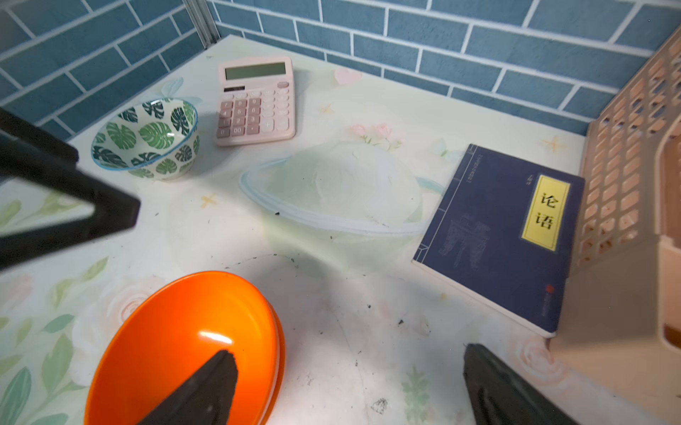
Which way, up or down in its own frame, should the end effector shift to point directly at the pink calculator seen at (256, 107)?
up
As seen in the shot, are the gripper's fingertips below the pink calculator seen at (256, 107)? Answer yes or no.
yes
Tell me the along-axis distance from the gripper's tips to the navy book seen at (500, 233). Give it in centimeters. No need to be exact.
16cm
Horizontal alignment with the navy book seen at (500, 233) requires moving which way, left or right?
right
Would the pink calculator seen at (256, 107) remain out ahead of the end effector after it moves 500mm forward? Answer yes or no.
no
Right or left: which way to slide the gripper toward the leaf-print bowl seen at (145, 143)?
left
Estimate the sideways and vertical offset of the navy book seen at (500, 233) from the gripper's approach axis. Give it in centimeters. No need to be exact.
right 17cm, down 4cm
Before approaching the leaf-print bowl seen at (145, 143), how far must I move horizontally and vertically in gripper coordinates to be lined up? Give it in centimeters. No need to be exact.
left 28cm, up 3cm
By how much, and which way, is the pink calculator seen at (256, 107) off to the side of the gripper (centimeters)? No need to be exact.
left 14cm
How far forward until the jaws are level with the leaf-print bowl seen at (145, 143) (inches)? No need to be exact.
11in
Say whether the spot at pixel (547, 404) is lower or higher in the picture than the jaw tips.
lower
